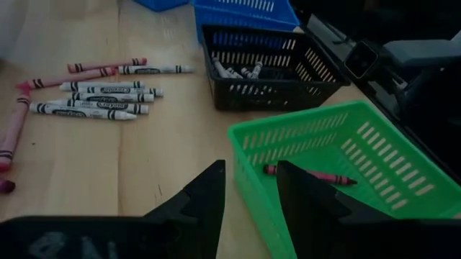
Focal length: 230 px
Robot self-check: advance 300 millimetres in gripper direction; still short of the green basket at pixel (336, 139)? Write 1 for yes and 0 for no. 0
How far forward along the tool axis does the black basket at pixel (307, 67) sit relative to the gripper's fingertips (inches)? 8.9 inches
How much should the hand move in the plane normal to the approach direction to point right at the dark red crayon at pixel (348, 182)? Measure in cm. right: 10.0 centimetres, down: 6.6 centimetres
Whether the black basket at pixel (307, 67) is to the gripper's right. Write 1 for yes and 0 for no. 1
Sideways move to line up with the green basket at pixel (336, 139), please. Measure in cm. right: 10.2 centimetres
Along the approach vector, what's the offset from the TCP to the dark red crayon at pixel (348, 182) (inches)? 3.8 inches
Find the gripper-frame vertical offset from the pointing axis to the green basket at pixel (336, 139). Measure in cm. down: 3.8 centimetres
